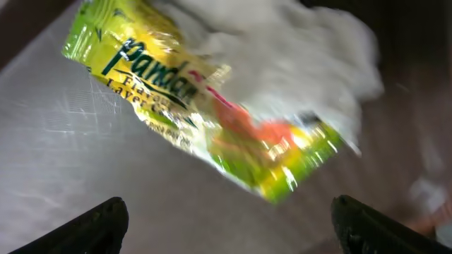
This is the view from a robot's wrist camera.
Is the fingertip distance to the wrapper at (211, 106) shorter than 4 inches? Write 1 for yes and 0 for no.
1
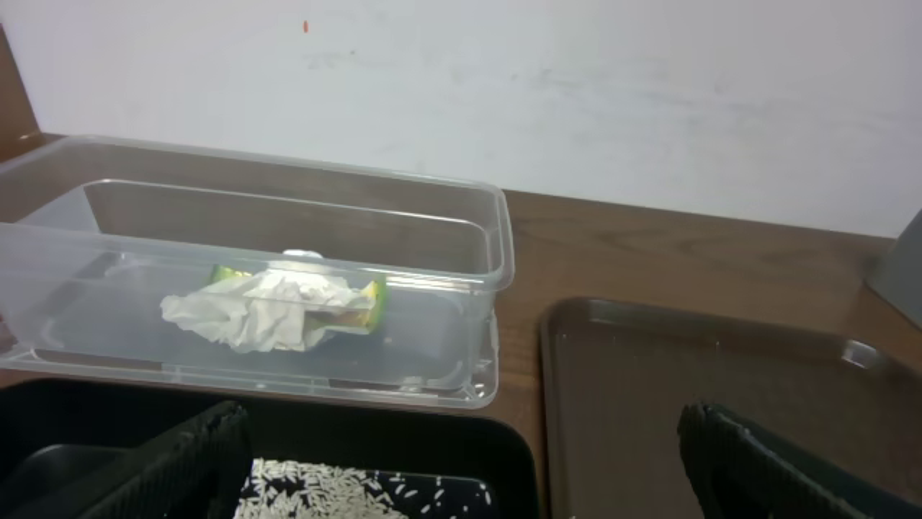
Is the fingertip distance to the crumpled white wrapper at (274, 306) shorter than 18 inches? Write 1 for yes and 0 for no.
1
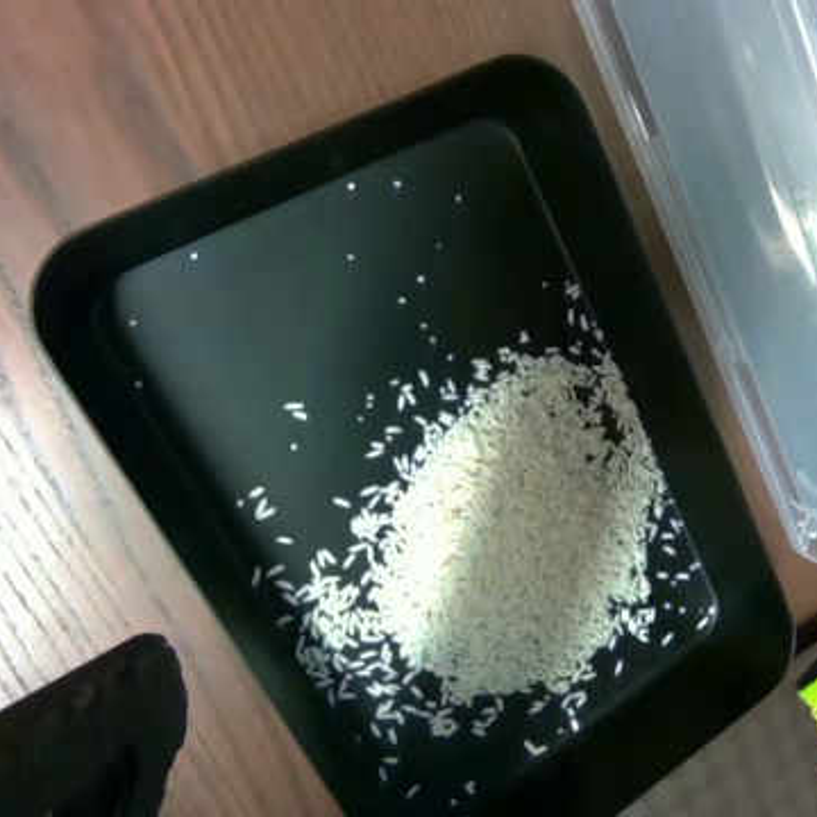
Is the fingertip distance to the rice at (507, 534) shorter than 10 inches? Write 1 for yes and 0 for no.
1
